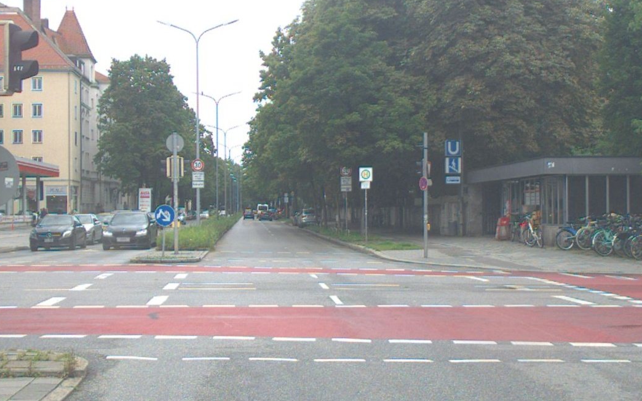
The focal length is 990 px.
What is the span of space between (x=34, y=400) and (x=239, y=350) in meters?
3.39

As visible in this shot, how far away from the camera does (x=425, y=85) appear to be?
48.9 metres

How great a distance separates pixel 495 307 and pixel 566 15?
115 ft

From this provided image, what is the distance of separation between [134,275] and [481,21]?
91.0 feet

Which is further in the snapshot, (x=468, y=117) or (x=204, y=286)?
(x=468, y=117)

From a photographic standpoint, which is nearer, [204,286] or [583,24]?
[204,286]

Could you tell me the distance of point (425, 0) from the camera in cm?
4923

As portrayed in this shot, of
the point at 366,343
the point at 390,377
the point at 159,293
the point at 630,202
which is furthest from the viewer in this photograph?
the point at 630,202

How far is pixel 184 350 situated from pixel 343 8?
42.7m

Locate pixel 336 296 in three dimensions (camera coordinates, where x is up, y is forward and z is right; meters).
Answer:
(-1.63, 17.73, 0.27)

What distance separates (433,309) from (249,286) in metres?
5.23

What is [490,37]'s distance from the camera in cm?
4703

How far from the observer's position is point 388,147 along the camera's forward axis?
46.0m

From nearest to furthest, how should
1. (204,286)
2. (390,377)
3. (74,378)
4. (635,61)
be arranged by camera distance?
1. (74,378)
2. (390,377)
3. (204,286)
4. (635,61)

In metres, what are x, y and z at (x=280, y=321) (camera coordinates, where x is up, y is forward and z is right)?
(-1.60, 13.80, -0.56)

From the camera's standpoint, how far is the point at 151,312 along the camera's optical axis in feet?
48.9

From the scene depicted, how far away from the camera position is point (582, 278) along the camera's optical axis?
22.8 m

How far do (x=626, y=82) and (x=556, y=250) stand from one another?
362 inches

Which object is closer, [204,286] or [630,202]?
[204,286]

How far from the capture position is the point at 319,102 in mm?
46891

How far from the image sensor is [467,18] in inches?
1826

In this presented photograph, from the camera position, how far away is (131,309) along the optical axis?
15.2 metres

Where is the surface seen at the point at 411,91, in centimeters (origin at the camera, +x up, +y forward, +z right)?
(509, 4926, 443)
